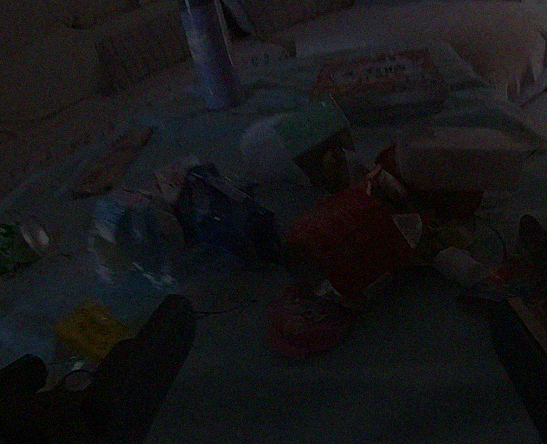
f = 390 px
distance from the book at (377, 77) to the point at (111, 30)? about 175.7 centimetres
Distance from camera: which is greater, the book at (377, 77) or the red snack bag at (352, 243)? the book
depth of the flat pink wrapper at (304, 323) about 19.2 centimetres
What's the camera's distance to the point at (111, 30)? about 166.9 centimetres
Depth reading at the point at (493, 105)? about 31.3 centimetres
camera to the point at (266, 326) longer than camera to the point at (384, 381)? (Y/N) Y
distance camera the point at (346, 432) about 14.6 centimetres
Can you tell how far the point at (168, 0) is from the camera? about 176.7 centimetres
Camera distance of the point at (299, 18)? about 176.9 centimetres
